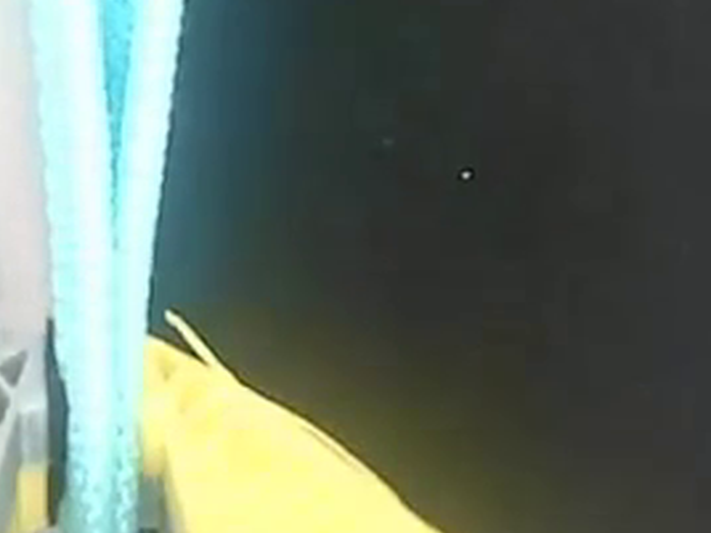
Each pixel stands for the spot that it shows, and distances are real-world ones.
Query: Distance from the spot at pixel <322, 141> to the spot at pixel <343, 30>? No need to be exact. Say it as you would aloud.
Result: Three centimetres
Query: Distance from the spot at pixel <444, 521> to the spot at pixel <221, 80>? No need to be exact. Say it as you would aloud.
Result: Thirteen centimetres
Query: Distance from the spot at pixel <531, 316> to the spot at pixel <46, 436>? No need to be exact. Say it as you would aloud.
Result: Twenty-two centimetres
Query: Tell me whether the spot at pixel <444, 521> is closer to the camera than the spot at pixel <221, 80>. (Y/N)
Result: N
Query: What's the range from the camera to the spot at pixel <322, 141>? No need to be exact. Say it as you would aloud.
Result: Thirty centimetres
Query: Is the spot at pixel <343, 30> nearer than 20 centimetres to the camera or not? (Y/N)
Result: N
